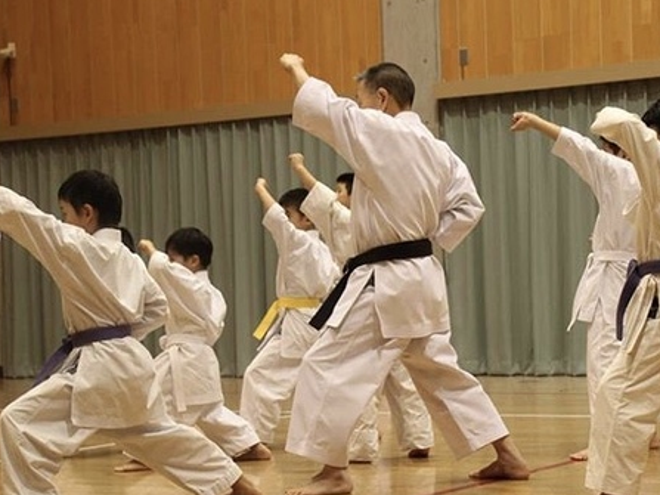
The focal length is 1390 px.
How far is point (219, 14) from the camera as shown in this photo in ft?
38.6

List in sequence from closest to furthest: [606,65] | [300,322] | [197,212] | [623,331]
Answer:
[623,331] → [300,322] → [606,65] → [197,212]

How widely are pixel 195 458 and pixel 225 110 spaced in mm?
7273

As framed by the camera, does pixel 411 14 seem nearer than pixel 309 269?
No

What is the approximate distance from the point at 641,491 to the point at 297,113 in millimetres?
1771

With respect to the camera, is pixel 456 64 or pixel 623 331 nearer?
pixel 623 331

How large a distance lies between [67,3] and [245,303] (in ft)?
10.8

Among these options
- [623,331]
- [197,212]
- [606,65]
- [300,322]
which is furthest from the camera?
[197,212]

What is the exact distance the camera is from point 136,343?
15.1 feet

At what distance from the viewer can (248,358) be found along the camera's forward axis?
11466mm

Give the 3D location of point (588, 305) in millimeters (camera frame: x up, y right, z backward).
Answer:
(-251, 1126, -6044)

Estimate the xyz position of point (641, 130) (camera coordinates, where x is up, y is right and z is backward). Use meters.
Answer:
(0.35, 0.95, -4.21)

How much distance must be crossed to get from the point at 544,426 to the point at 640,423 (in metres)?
2.87

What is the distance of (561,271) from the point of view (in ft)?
32.8

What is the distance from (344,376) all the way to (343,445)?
241mm

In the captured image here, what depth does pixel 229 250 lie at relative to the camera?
38.6 ft

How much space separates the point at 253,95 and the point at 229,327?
6.37ft

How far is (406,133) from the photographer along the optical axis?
4970mm

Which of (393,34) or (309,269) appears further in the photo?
(393,34)

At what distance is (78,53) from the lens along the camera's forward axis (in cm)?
1255

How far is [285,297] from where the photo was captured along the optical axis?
7080mm

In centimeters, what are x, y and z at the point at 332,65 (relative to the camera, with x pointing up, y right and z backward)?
(144, 2, -1102)

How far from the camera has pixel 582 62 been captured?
9829mm
